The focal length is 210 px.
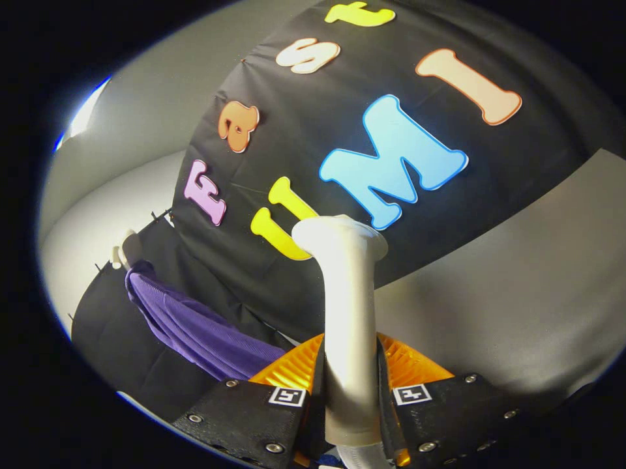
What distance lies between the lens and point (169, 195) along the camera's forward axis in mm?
1707

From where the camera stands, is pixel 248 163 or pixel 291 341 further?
pixel 291 341

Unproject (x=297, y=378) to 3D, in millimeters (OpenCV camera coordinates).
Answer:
(-12, 79, 81)

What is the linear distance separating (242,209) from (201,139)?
447 millimetres

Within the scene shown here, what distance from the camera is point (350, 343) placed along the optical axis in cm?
10.2

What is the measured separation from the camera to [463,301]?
0.20 m

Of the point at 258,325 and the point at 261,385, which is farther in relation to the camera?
the point at 258,325

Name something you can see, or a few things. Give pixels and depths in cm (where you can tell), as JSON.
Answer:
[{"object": "shirt", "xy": [198, 329]}, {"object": "steamer", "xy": [347, 312], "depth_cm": 11.8}]

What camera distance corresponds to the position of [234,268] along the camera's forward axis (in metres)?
0.99

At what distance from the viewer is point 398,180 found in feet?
1.67

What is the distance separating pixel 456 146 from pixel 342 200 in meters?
0.37

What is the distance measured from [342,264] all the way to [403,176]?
0.46 m

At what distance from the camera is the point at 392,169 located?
503 millimetres

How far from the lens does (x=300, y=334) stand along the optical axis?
3.114ft

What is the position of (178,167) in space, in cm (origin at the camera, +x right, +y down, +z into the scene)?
(-154.9, -86.8, 195.4)

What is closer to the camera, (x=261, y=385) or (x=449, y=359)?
(x=261, y=385)

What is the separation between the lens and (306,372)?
0.09m

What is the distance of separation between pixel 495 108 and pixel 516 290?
1.613 feet
